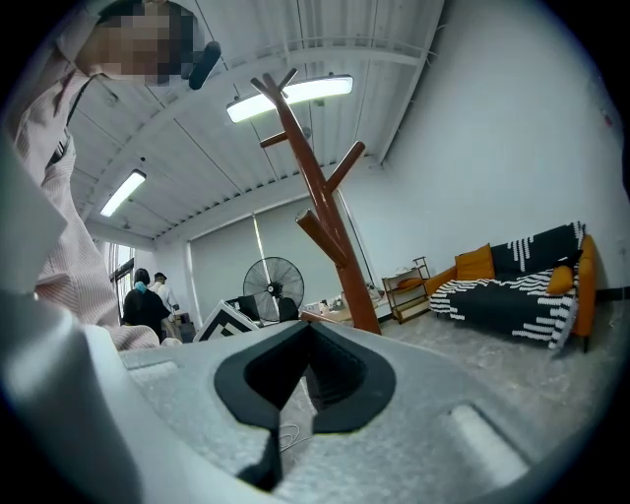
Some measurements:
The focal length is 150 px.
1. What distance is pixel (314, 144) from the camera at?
199cm
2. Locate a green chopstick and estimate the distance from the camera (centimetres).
no green chopstick in this image
